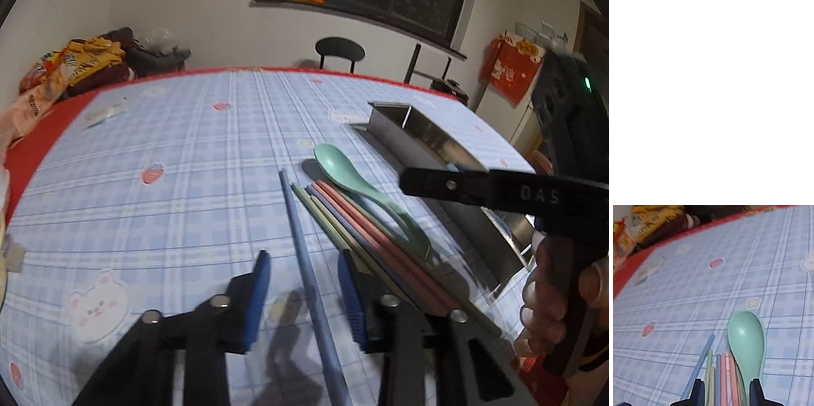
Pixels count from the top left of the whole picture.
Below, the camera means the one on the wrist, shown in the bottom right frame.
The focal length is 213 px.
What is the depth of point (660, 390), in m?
0.228
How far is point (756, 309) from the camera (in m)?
0.240
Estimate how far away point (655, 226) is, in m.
0.761
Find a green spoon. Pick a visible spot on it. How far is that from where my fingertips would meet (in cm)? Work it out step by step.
Where the fingertips would meet: pixel (727, 388), depth: about 12.9 cm
Green spoon: pixel (747, 338), depth: about 20.3 cm
Forward = object depth - fingertip depth = 20.3 - 12.9 = 7.4 cm
Right of the fingertips: about 2.0 cm
Down from the fingertips: about -2.8 cm
Total distance = sqrt(forward^2 + right^2 + down^2) = sqrt(7.4^2 + 2.0^2 + (-2.8)^2) = 8.2 cm
